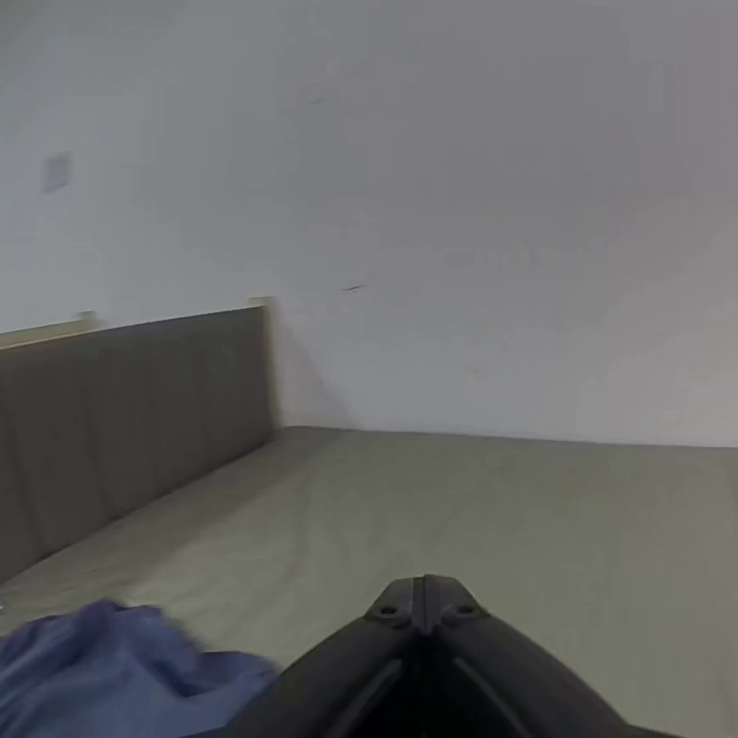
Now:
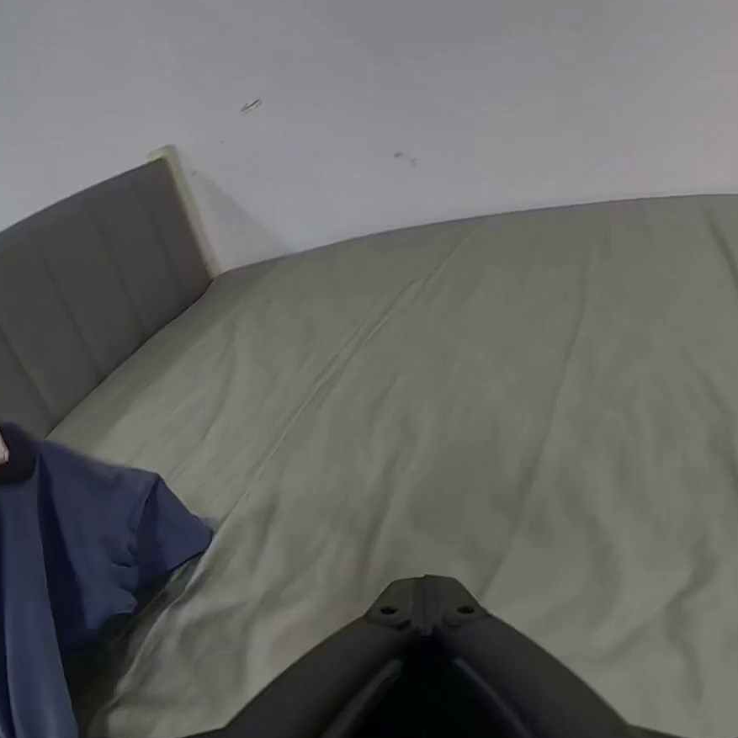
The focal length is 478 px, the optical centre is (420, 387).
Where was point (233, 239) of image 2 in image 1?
[305, 399]
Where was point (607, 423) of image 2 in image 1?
[630, 651]
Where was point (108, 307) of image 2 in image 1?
[186, 430]
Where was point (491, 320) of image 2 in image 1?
[541, 546]
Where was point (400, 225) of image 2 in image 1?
[460, 430]
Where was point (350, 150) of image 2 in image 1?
[432, 352]
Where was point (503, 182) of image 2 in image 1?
[559, 411]
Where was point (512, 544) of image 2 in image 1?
hidden
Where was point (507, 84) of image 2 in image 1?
[580, 325]
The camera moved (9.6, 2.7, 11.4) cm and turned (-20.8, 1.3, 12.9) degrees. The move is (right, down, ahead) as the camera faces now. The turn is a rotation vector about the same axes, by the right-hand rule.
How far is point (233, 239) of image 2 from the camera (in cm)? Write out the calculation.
Same point in image 1: (305, 399)
Lens distortion: too large to triangulate
Depth ≈ 118.9 cm
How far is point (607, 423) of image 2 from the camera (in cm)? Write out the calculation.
Same point in image 1: (630, 651)
Lens distortion: too large to triangulate
Depth ≈ 40.7 cm
